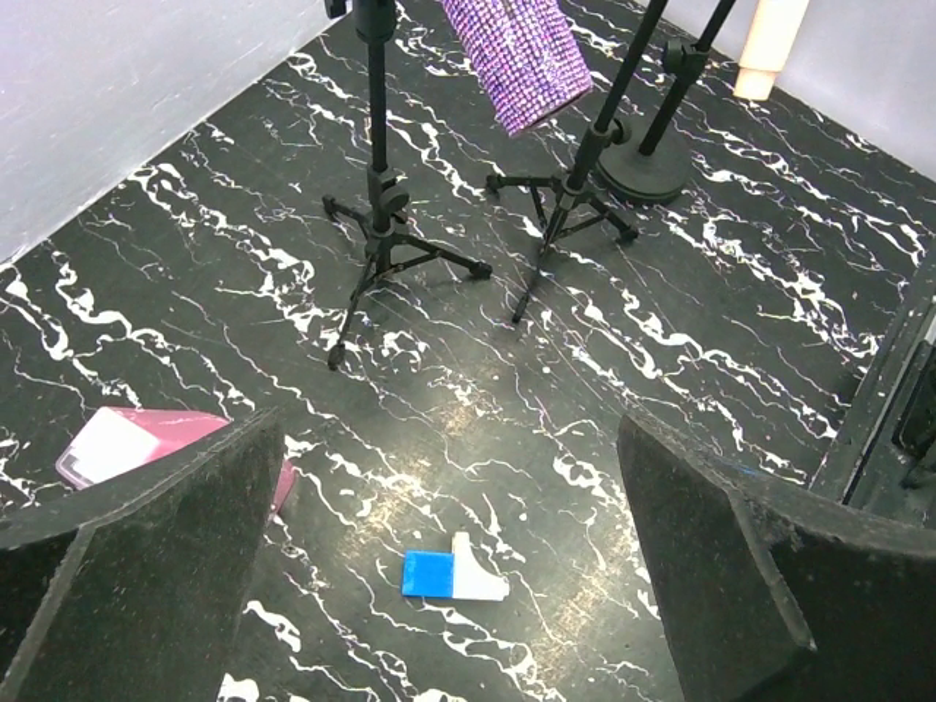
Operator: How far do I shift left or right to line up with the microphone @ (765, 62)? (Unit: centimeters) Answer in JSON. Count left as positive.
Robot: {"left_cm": -22.3}
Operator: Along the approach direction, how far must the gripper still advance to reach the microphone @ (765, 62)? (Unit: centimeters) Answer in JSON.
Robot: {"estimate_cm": 34.2}
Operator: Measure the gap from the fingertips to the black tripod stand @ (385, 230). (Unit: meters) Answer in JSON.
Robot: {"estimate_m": 0.346}
